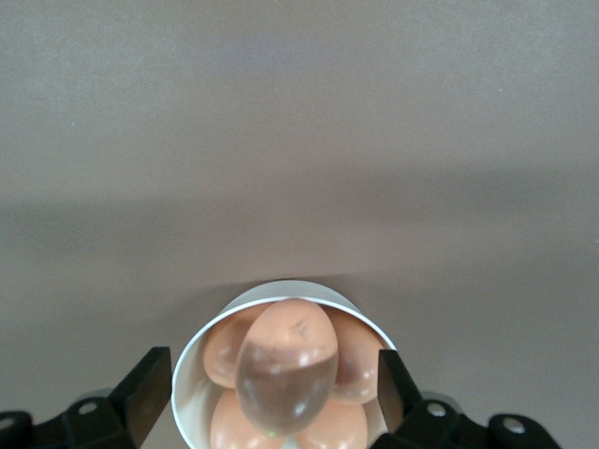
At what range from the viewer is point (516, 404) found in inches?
9.79

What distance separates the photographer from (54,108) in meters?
0.185

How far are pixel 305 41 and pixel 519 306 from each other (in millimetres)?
203

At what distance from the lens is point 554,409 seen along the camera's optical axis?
251mm

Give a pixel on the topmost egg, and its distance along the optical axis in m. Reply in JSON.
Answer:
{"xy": [286, 360], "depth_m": 0.147}

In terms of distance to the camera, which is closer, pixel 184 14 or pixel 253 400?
pixel 253 400

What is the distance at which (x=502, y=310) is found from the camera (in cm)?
22.8

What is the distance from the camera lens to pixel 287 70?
0.185 metres

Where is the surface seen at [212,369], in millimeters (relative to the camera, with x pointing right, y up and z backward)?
(-47, -76, -189)

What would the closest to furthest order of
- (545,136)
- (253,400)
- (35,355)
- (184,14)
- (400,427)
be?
(400,427) < (253,400) < (184,14) < (545,136) < (35,355)

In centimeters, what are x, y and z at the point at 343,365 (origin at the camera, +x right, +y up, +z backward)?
(2.1, -7.0, -18.2)

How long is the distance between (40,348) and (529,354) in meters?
0.313

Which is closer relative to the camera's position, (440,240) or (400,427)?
(400,427)

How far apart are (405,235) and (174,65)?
0.508 feet

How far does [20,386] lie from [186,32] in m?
0.239

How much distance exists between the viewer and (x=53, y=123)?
18.7 centimetres

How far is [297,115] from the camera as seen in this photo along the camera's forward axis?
0.191 metres

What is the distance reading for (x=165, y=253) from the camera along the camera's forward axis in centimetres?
20.9
